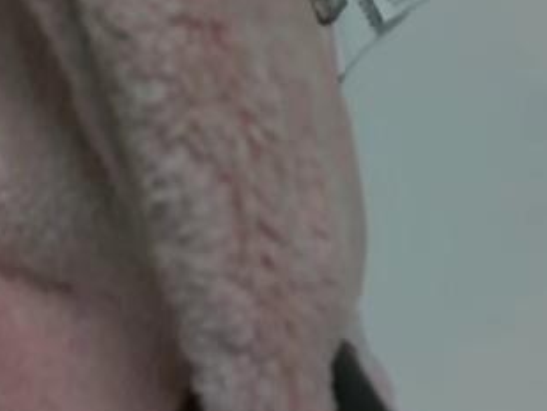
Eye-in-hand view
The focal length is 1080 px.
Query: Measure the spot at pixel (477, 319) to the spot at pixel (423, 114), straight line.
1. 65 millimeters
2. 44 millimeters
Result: 2.
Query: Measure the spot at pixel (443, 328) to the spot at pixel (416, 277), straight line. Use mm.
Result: 13 millimeters
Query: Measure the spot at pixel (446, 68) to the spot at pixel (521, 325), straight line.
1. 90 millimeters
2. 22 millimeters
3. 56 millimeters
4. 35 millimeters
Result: 3.
